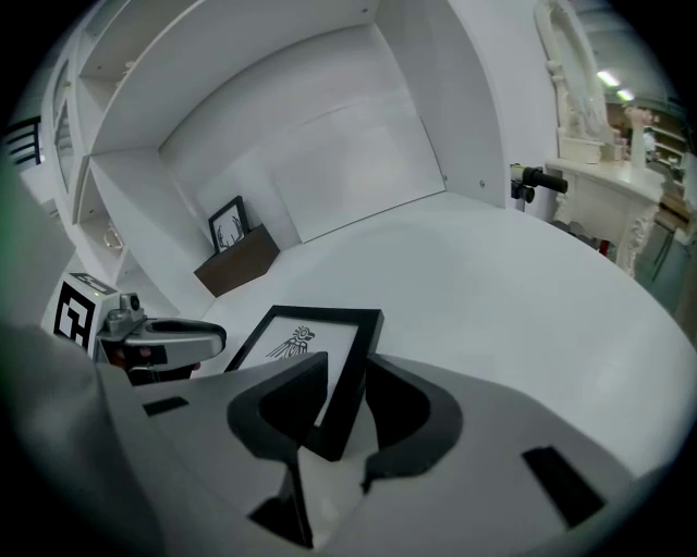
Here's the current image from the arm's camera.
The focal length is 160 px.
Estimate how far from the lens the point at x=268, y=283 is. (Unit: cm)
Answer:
Approximately 32.0 cm.
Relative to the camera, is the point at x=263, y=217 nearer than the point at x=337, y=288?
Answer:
No.
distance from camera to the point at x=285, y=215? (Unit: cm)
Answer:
Approximately 42.0 cm.
